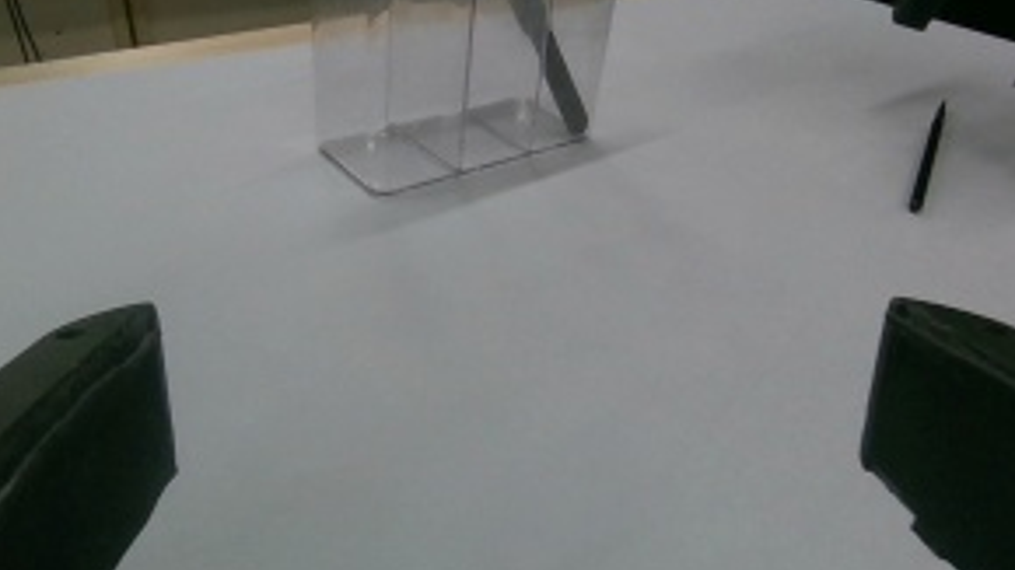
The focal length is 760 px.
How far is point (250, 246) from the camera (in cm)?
28.9
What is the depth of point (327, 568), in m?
0.181
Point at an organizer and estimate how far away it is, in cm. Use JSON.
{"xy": [460, 5], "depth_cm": 29.2}
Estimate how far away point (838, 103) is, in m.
0.442
